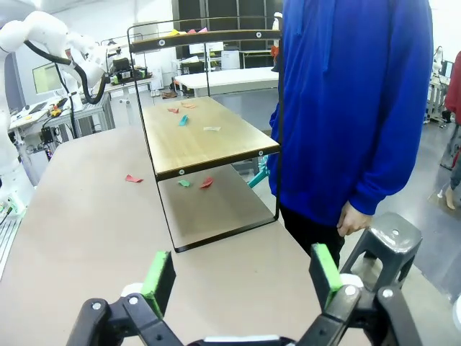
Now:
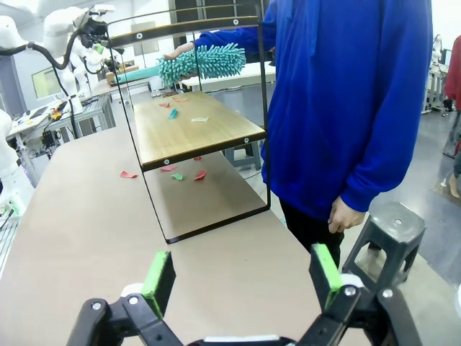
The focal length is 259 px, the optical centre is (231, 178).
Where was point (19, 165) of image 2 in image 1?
[20, 162]
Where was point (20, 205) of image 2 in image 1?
[19, 203]
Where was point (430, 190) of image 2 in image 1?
[426, 201]
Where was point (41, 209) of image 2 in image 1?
[43, 210]
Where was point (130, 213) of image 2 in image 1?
[136, 218]
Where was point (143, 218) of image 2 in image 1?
[150, 224]
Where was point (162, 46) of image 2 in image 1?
hidden
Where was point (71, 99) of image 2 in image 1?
[72, 96]
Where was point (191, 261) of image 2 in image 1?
[200, 270]
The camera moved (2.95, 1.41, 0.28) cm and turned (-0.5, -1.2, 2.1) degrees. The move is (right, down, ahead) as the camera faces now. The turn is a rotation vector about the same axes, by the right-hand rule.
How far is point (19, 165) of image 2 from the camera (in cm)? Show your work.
In image 1: (20, 162)
Lens distortion: too large to triangulate
Depth by eye ≈ 76.6 cm
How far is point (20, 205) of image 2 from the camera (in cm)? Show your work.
In image 1: (19, 203)
Lens distortion: too large to triangulate
Depth by eye ≈ 76.1 cm
